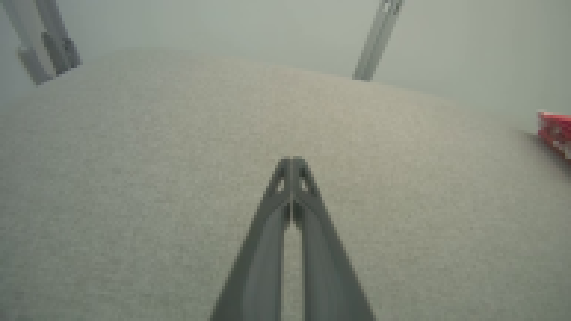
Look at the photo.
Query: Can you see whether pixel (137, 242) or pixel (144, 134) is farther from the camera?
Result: pixel (144, 134)
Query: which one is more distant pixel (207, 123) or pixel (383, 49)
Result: pixel (383, 49)
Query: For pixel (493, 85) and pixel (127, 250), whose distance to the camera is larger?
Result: pixel (493, 85)
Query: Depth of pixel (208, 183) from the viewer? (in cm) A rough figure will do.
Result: 19
